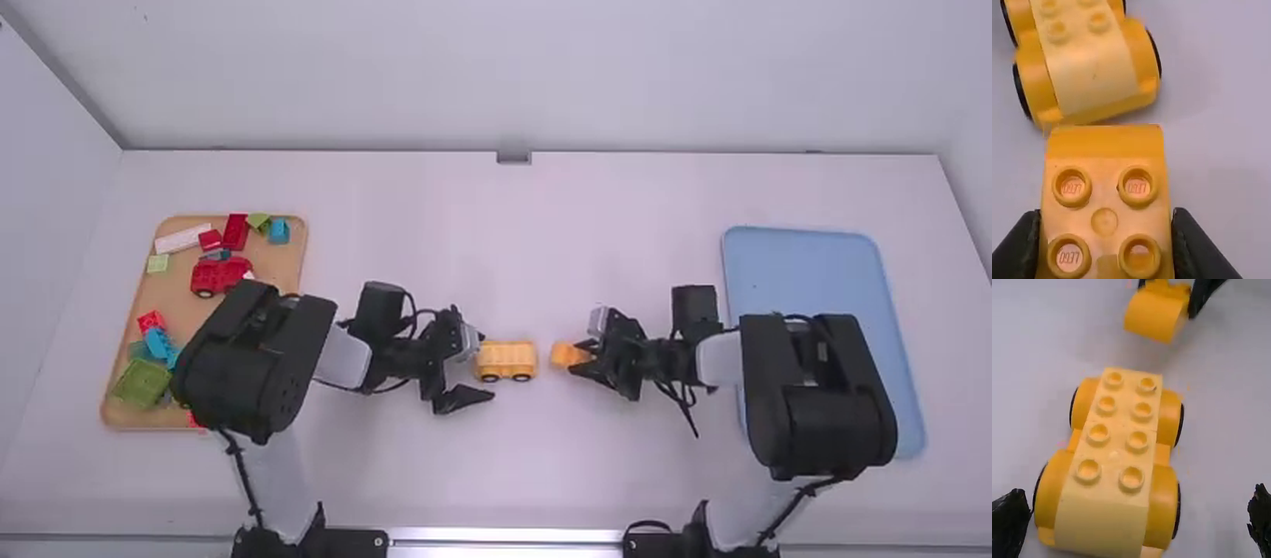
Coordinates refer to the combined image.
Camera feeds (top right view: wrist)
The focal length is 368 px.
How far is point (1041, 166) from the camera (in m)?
0.15
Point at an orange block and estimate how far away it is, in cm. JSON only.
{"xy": [1104, 150], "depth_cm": 9.7}
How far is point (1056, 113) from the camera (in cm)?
14.3
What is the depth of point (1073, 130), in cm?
10.6
